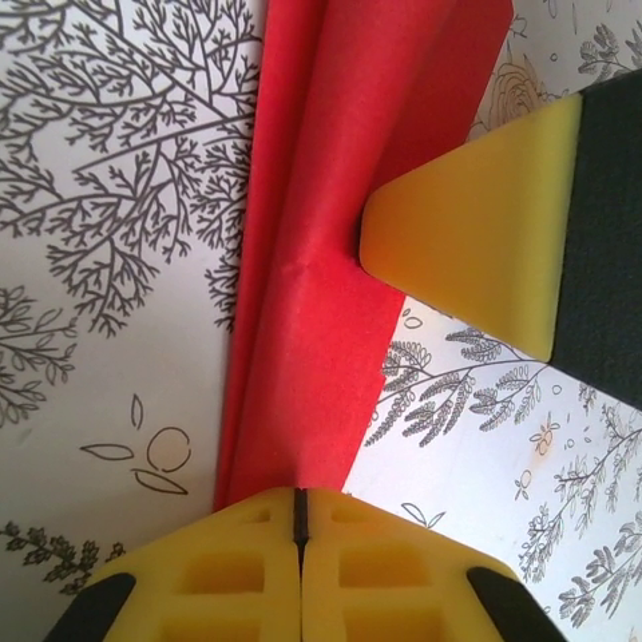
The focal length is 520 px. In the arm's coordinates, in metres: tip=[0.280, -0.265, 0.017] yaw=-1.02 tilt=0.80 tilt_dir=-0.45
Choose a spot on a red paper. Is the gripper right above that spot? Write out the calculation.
Red paper: at (388, 100)
Going straight down, the gripper lands at: (286, 505)
Error right in the picture ≈ 0.016 m
Error up in the picture ≈ 0.074 m
Picture right, in the arm's axes = (cos(yaw), sin(yaw)) = (cos(-1.02), sin(-1.02)) = (0.523, -0.852)
Picture up, in the arm's axes = (-sin(yaw), cos(yaw)) = (0.852, 0.523)
Move = error right × picture right + error up × picture up = 0.016 × (0.523, -0.852) + 0.074 × (0.852, 0.523) = (0.071, 0.025) m
Goal = tip + move = (0.280, -0.265) + (0.071, 0.025) = (0.351, -0.240) m
Distance to move = √(0.071² + 0.025²) = 0.075 m
Lined up (within 0.02 m)? 0.075 ≥ 0.02, so no
